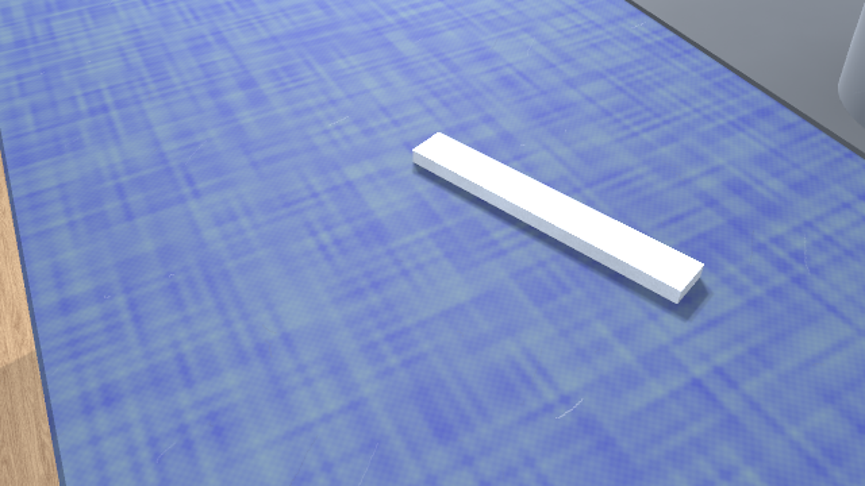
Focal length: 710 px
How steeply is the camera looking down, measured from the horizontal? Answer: approx. 44 deg
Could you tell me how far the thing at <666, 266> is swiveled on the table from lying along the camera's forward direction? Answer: approx. 47 deg
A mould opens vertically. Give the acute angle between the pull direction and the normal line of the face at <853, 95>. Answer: approx. 85 deg
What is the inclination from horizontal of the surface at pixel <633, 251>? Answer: approx. 0 deg
